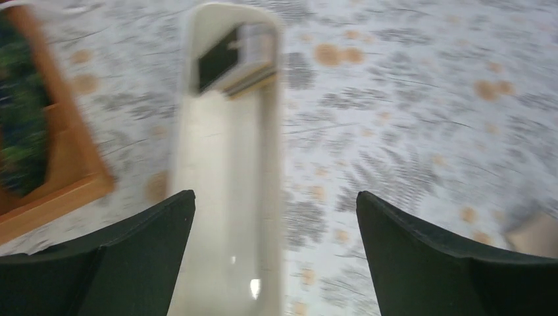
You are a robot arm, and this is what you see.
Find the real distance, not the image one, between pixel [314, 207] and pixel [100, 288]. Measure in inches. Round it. roughly 11 in
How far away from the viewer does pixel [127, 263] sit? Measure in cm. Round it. I'd estimate 8 cm.
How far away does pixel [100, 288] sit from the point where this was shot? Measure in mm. Looks like 71 mm.
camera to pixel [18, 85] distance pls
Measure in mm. It's 257 mm away.
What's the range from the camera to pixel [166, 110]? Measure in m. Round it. Around 0.34 m.
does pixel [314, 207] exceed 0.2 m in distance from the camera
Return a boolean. True
